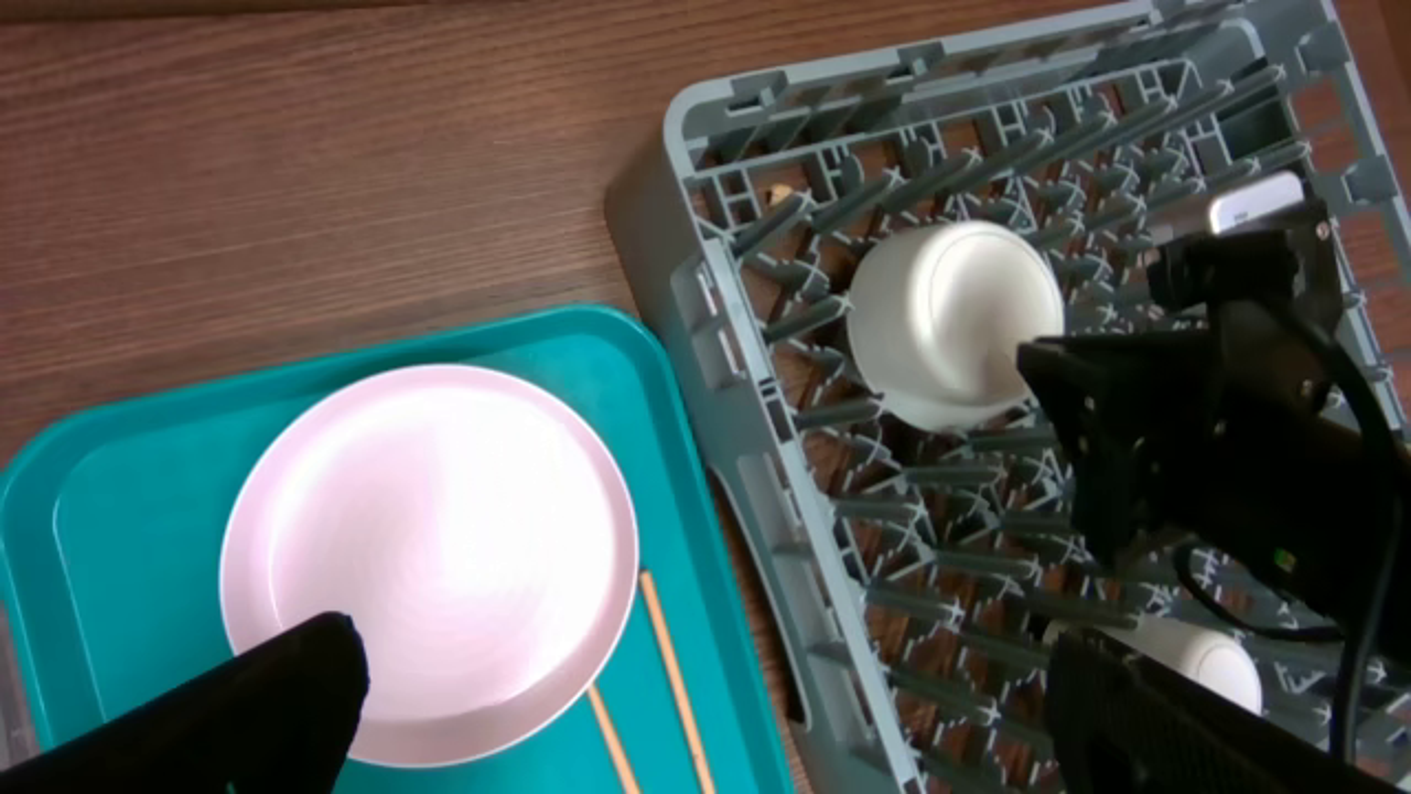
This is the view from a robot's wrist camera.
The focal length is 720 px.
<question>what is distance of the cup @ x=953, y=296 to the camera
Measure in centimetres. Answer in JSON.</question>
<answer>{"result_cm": 35.3}</answer>
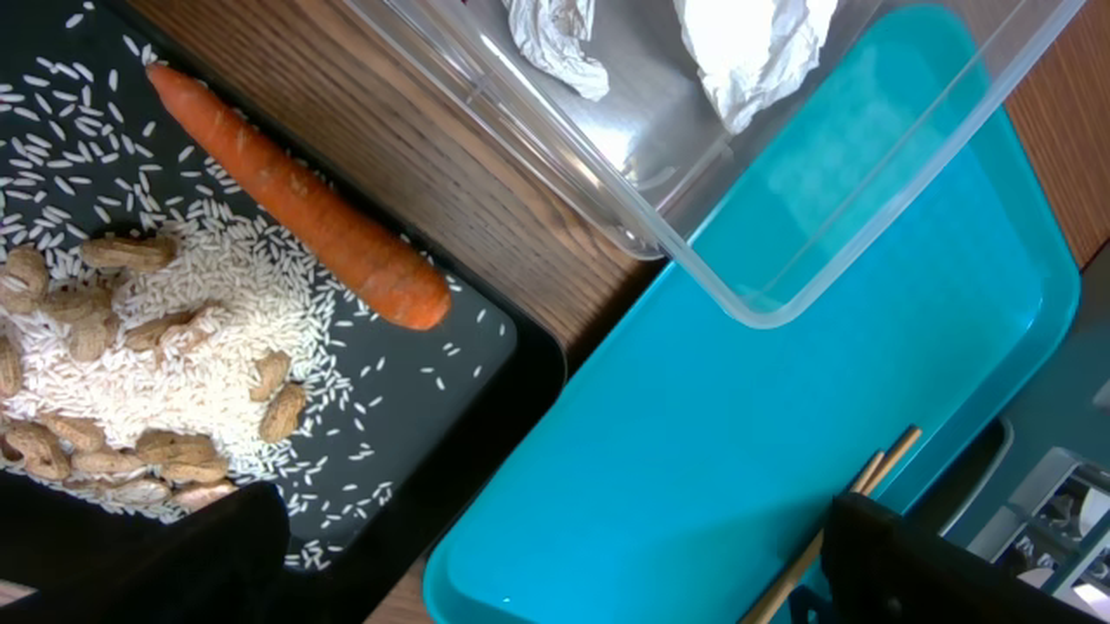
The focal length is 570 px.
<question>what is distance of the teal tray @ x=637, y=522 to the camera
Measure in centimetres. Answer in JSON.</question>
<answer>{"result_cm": 34.1}</answer>
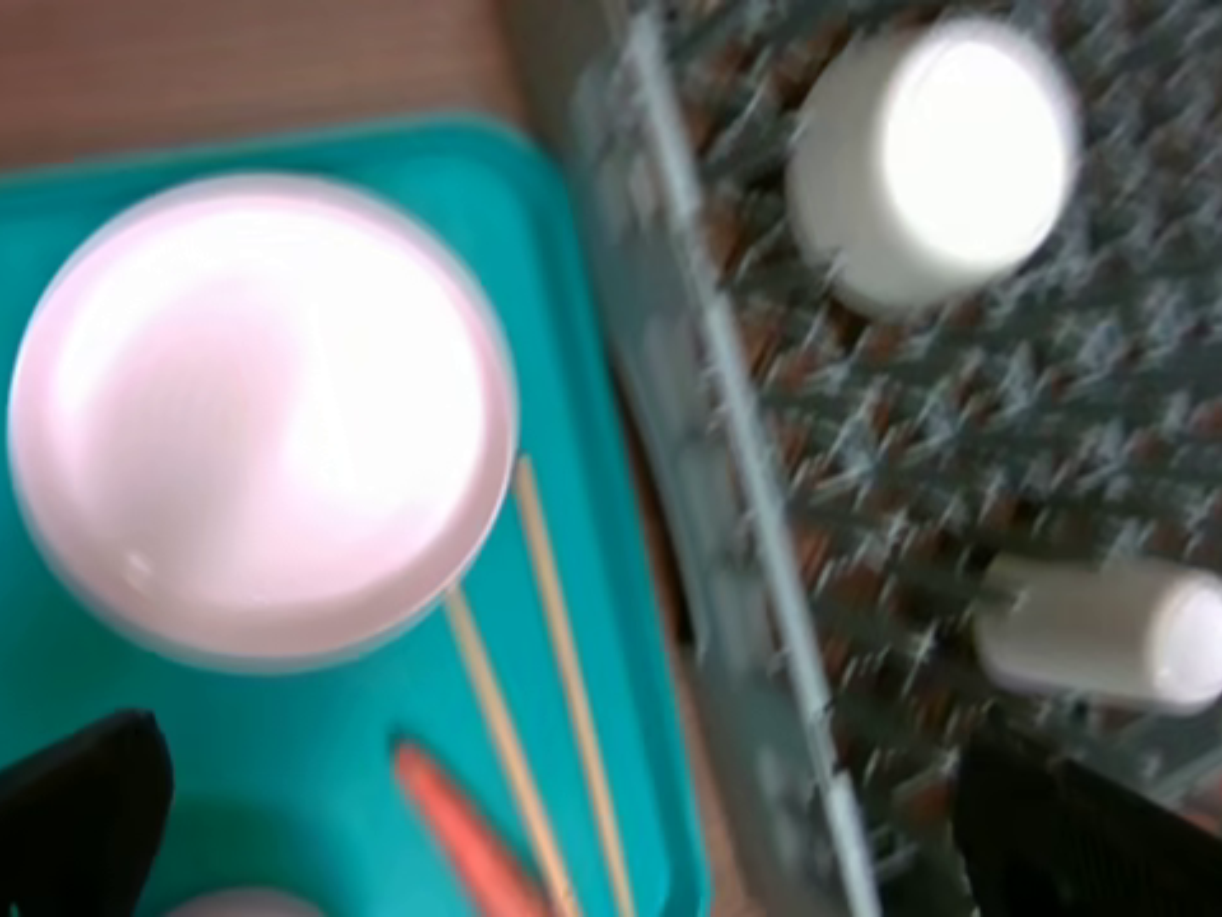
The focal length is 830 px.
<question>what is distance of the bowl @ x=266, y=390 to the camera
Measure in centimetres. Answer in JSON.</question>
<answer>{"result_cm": 33.3}</answer>
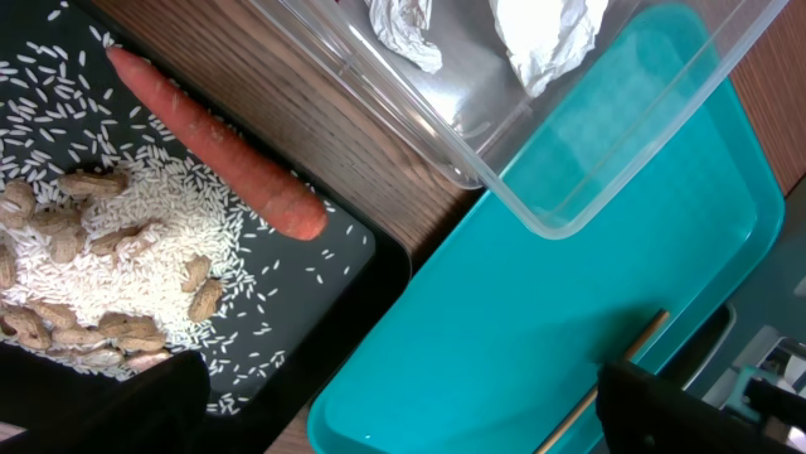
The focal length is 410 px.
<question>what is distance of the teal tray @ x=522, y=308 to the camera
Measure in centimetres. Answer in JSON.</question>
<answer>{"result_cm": 33.5}</answer>
